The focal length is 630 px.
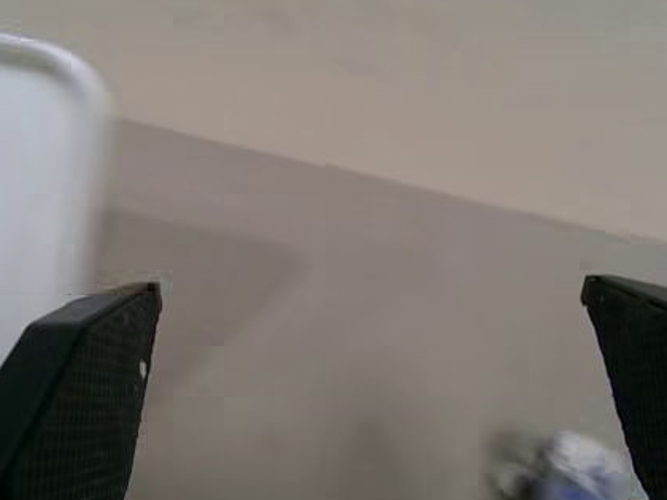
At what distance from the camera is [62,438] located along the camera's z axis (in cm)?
6.5

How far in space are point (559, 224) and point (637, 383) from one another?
0.566 feet

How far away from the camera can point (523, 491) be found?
0.158m

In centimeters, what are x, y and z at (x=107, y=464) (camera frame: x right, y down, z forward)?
(-2.8, 2.7, 7.6)

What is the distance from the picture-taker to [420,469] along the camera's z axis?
161 millimetres

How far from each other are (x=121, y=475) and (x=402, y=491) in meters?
0.093

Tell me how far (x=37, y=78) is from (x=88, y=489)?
0.134 m

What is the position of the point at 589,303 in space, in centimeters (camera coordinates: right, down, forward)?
(4.2, 0.9, 10.4)

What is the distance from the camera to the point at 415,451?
16.5 centimetres

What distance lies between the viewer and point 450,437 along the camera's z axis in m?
0.167

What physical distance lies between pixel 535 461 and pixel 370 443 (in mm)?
43

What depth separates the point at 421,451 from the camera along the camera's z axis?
6.49 inches

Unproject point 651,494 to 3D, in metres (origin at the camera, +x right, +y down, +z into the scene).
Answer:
(0.042, 0.032, 0.082)

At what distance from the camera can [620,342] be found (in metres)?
0.093

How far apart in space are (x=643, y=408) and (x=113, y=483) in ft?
0.232

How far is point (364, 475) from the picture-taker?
0.159m

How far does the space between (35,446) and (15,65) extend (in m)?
0.143

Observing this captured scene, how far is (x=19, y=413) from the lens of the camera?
6.0 cm
